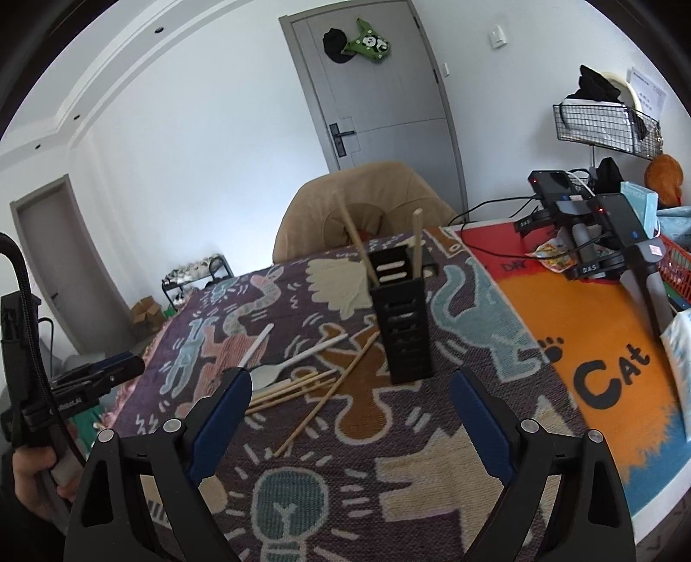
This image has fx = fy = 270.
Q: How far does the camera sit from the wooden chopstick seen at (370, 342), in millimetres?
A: I'd estimate 338 mm.
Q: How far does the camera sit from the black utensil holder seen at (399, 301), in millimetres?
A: I'd estimate 217 mm.
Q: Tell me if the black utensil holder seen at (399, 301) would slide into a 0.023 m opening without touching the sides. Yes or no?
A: no
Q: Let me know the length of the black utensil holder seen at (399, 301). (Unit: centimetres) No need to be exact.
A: I'd put the black utensil holder seen at (399, 301) at 14 cm.
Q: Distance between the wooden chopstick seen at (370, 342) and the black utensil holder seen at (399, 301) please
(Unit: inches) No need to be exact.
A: Estimated: 5 in.
